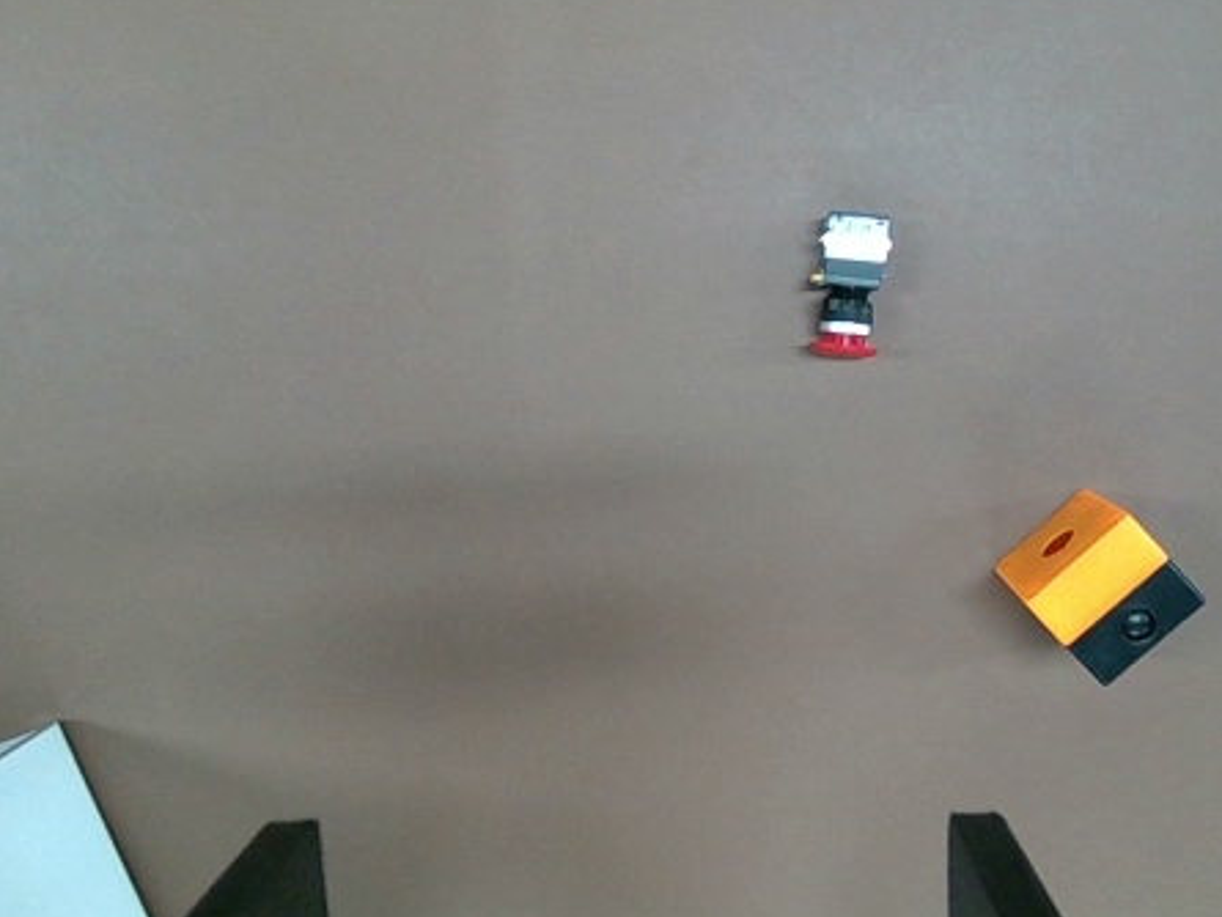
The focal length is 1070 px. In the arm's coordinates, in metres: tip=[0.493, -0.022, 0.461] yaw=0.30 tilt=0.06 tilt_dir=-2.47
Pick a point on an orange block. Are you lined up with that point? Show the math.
Orange block: pixel (1088, 555)
Where the gripper would land: (724, 441)
Error right in the image ≈ 0.191 m
Error up in the image ≈ -0.052 m
Image right, in the arm's axes = (cos(yaw), sin(yaw)) = (cos(0.30), sin(0.30)) = (0.955, 0.296)
Image up, in the arm's axes = (-sin(yaw), cos(yaw)) = (-0.296, 0.955)
Move = error right × image right + error up × image up = 0.191 × (0.955, 0.296) + (-0.052) × (-0.296, 0.955) = (0.198, 0.007) m
Goal = tip + move = (0.493, -0.022) + (0.198, 0.007) = (0.691, -0.015) m
Length of the move = √(0.198² + 0.007²) = 0.198 m
Lined up (within 0.02 m)? 0.198 ≥ 0.02, so no
